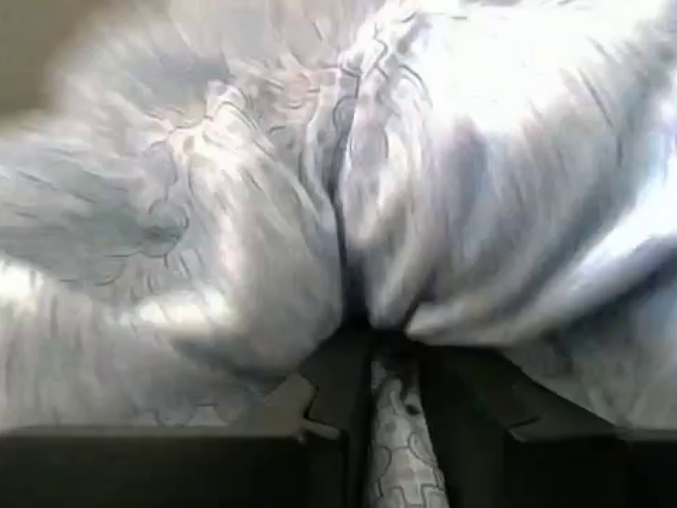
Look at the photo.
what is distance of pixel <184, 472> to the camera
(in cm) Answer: 3.5 cm
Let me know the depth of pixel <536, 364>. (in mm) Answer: 76 mm
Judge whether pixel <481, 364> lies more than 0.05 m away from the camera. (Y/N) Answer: Y
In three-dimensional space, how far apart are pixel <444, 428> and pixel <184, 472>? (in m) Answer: 0.057 m
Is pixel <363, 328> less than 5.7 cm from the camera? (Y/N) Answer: N
